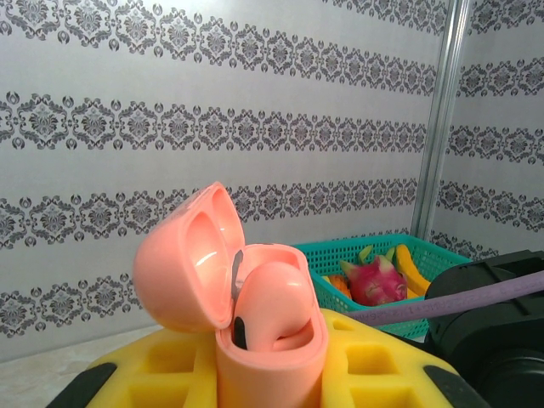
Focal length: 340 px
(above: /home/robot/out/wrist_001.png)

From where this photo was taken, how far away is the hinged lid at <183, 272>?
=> About 0.051 meters.
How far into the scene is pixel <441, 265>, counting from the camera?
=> About 0.717 meters.
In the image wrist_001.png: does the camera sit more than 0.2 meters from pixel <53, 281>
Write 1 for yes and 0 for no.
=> 1
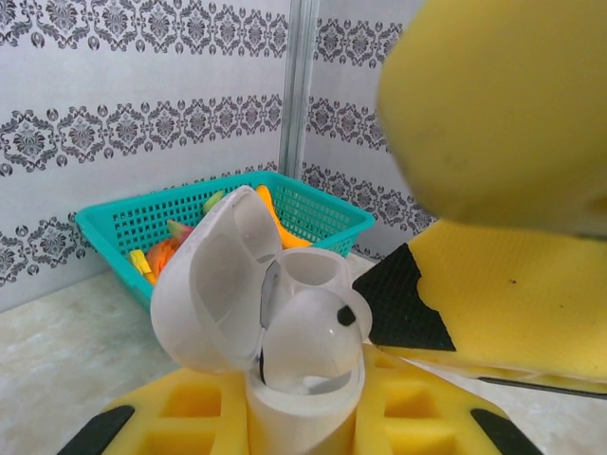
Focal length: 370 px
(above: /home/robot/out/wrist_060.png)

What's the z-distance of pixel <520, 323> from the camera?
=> About 0.071 meters.
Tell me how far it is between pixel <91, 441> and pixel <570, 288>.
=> About 0.089 meters.
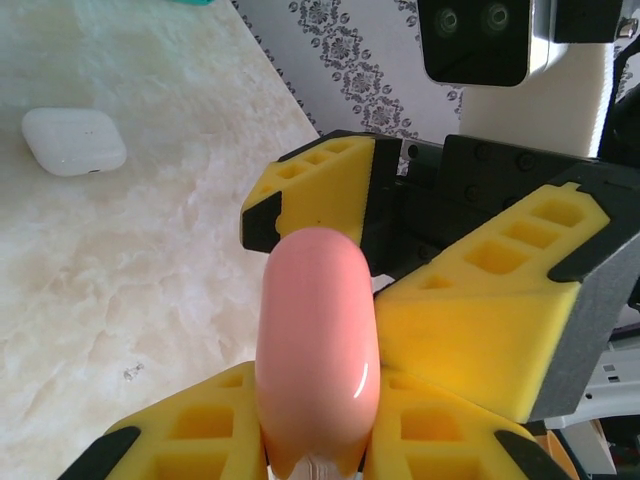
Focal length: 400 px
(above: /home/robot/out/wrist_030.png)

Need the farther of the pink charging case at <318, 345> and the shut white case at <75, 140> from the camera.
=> The shut white case.
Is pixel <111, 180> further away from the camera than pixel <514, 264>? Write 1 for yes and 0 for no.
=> 1
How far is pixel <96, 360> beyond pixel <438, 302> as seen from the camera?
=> About 0.149 meters.
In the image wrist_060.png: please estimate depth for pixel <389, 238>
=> About 0.713 meters.
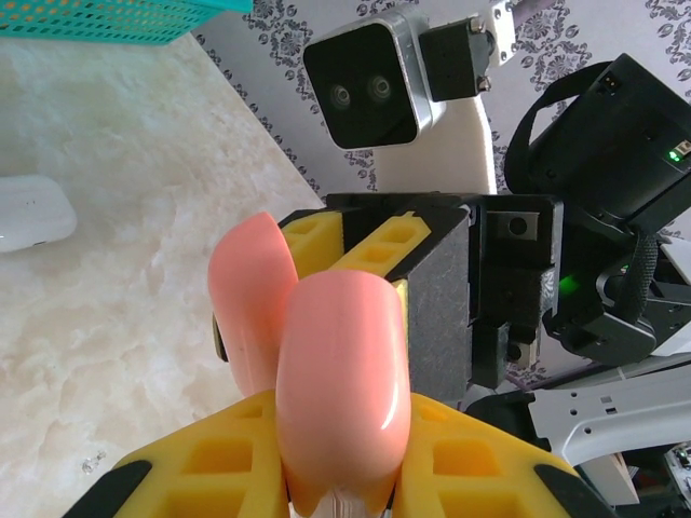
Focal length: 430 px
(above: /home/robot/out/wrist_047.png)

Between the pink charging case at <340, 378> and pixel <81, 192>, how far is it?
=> About 0.322 meters.
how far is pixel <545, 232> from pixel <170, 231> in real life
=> About 0.304 meters.
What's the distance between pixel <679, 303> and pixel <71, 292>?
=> About 0.358 meters.
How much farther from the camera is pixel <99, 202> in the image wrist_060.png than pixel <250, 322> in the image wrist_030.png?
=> 0.181 meters.
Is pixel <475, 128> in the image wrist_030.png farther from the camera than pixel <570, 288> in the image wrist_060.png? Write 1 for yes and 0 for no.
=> 1
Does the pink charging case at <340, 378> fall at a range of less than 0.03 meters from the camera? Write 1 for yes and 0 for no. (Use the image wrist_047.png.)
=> 0
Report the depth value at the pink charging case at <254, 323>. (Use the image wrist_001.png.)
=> About 0.062 meters.
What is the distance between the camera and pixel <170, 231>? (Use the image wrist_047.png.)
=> About 0.359 meters.
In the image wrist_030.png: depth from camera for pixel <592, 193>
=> About 0.096 meters.
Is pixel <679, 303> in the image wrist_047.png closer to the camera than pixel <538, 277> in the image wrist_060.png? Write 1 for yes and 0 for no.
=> 0
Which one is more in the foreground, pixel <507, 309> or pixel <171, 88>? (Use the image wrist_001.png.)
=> Pixel <507, 309>.
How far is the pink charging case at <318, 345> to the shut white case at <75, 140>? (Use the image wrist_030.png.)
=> About 0.258 meters.
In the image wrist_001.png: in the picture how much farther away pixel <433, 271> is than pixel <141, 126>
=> About 0.229 meters.
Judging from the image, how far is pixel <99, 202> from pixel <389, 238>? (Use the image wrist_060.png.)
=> About 0.496 meters.
